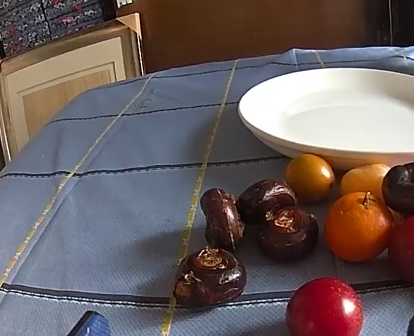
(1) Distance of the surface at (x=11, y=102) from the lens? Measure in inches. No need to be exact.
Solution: ~51 in.
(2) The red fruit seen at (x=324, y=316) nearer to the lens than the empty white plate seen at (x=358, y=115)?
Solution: Yes.
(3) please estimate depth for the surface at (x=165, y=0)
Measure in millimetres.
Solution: ~1181 mm.
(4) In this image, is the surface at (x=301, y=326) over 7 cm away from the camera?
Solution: Yes.
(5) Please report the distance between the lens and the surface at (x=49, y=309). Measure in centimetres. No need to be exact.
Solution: ~23 cm.
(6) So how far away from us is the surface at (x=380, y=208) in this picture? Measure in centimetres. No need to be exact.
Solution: ~20 cm.
